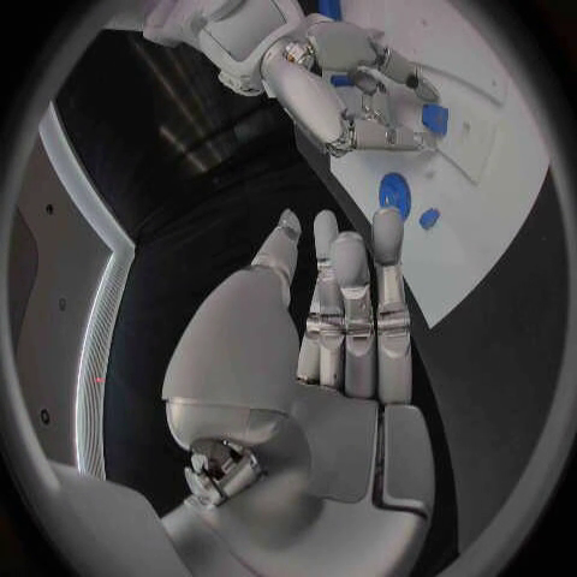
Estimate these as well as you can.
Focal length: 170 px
<question>Who's closer to the camera, the surface at column 411, row 215 or the surface at column 422, row 167? Use a full sentence.</question>
<answer>Of the surface at column 422, row 167 and the surface at column 411, row 215, the one nearer the lens is the surface at column 422, row 167.</answer>
<question>Give me the depth of the surface at column 334, row 183. Use a full sentence.</question>
<answer>The surface at column 334, row 183 sits 40.1 centimeters from the camera.</answer>
<question>Can you tell how far the surface at column 418, row 337 is from the camera? Use a full sentence.</question>
<answer>From the viewpoint of this photo, the surface at column 418, row 337 is 20.8 centimeters away.</answer>
<question>Please identify which of the surface at column 388, row 176 and the surface at column 168, row 237 is nearest the camera. Use a full sentence.</question>
<answer>Of the surface at column 388, row 176 and the surface at column 168, row 237, the shallower in depth is the surface at column 388, row 176.</answer>
<question>The surface at column 412, row 222: less than 10 centimeters from camera? (yes/no)</question>
<answer>no</answer>
<question>Distance from the surface at column 412, row 222 to the surface at column 334, row 183? Use a full sentence.</question>
<answer>The straight-line distance between the surface at column 334, row 183 and the surface at column 412, row 222 is 28.5 centimeters.</answer>
